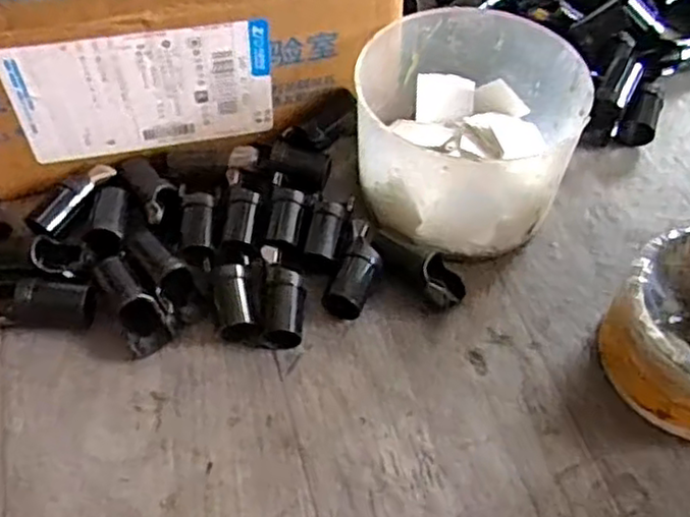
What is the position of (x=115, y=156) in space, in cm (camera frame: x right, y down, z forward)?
(-12.7, -5.7, 39.9)

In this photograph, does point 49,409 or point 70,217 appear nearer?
point 49,409

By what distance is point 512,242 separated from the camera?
14.83 inches

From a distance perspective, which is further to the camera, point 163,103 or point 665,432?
point 163,103

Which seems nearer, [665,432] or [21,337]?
[665,432]

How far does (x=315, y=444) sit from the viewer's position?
0.322m

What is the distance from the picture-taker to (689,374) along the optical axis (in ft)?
0.945

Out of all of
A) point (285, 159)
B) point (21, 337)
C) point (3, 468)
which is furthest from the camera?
point (285, 159)

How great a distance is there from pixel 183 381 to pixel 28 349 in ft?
0.265

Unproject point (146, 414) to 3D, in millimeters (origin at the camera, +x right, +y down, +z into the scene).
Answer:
(-92, 72, 332)

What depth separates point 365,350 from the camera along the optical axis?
0.350 metres

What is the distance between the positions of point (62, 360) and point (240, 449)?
0.328 feet

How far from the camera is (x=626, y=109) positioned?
0.421 metres

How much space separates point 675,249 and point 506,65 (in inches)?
5.61

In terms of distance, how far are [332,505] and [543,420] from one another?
0.104 meters

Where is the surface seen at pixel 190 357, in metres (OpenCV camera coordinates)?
(-0.075, 0.048, 0.348)

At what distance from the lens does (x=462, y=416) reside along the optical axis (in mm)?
329

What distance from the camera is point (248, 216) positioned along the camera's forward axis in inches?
14.85

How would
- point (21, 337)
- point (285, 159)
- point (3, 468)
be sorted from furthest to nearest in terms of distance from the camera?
point (285, 159)
point (21, 337)
point (3, 468)

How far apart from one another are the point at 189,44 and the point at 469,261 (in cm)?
18.0

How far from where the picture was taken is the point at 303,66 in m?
0.386

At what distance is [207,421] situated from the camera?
32.9 cm

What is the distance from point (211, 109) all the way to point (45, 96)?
0.083 metres
